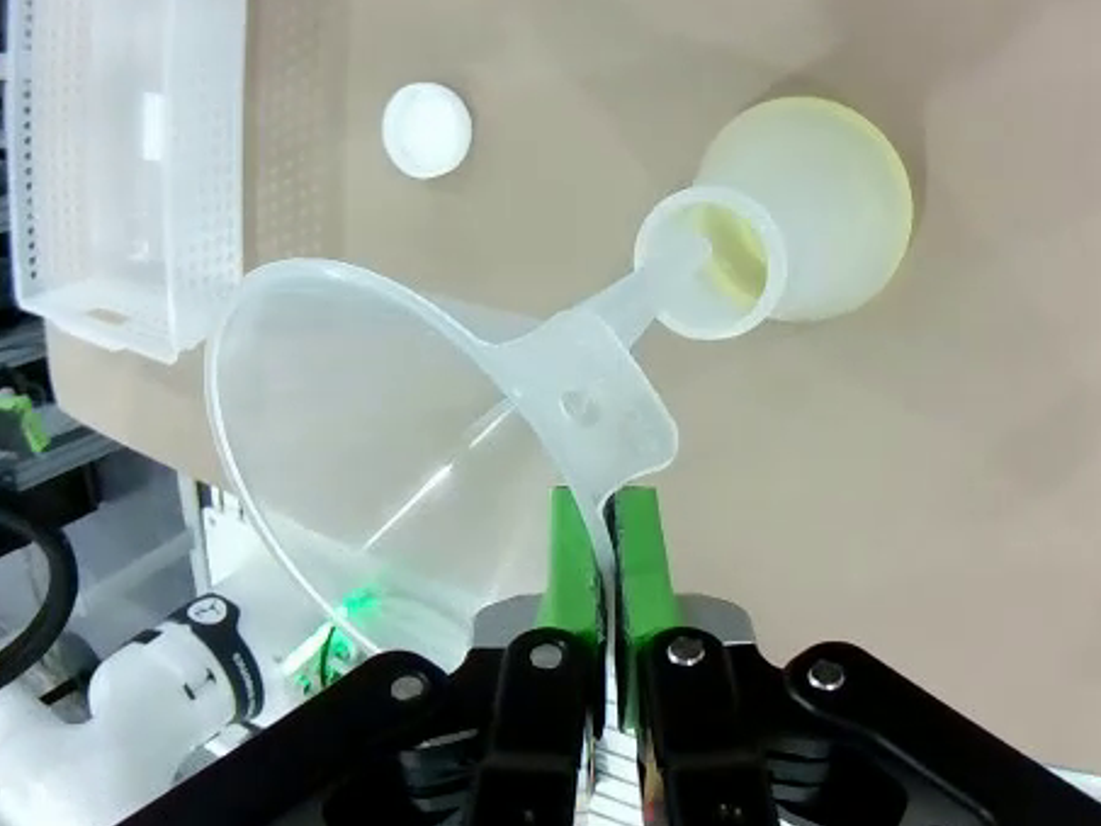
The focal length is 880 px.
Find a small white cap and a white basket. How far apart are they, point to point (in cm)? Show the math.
Small white cap: pixel (426, 129), depth ≈ 48.6 cm
White basket: pixel (130, 129), depth ≈ 60.9 cm
Offset in the image plane ≈ 26.3 cm
Depth offset = 60.9 - 48.6 = 12.3 cm
Total distance = sqrt(offset in the image plane^2 + depth offset^2) = sqrt(26.3^2 + 12.3^2) = 29.0 cm
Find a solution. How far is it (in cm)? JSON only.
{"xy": [847, 200], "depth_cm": 34.2}
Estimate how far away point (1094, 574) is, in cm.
38.4
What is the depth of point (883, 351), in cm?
41.2
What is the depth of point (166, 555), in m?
2.128
